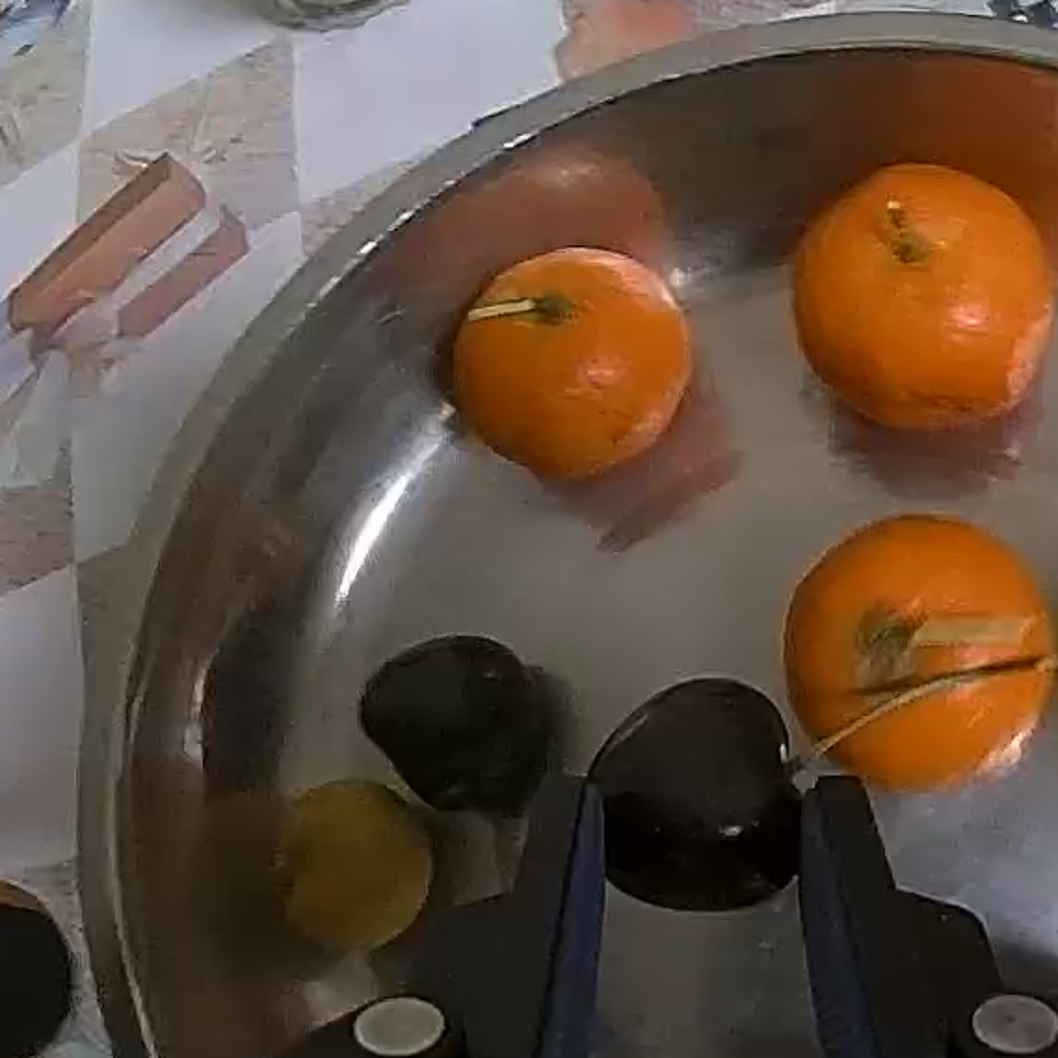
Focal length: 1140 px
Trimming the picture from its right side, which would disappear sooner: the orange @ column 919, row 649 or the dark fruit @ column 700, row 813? The orange
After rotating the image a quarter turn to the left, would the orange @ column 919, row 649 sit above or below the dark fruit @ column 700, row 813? Above
